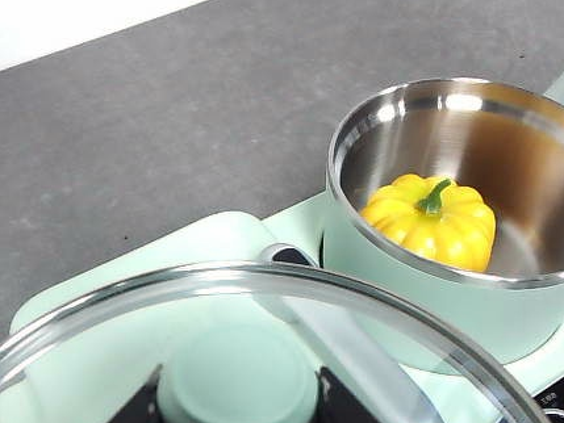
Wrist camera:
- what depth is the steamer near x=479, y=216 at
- 36.3 cm
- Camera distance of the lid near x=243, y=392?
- 9.4 cm
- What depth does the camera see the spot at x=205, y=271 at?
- 17.0 cm
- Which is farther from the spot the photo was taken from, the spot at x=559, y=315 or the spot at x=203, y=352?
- the spot at x=559, y=315
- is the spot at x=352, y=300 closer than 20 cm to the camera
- yes
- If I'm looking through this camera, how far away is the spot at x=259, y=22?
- 70.0 cm
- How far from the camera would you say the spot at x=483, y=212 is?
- 36.6 cm
